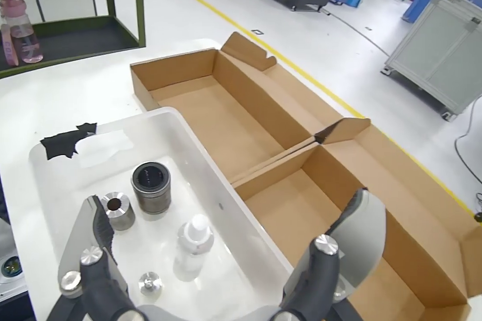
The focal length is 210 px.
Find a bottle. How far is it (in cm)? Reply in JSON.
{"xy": [25, 41], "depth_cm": 69.6}
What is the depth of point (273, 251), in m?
0.228
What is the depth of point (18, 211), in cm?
29.9
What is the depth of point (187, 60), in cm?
47.6
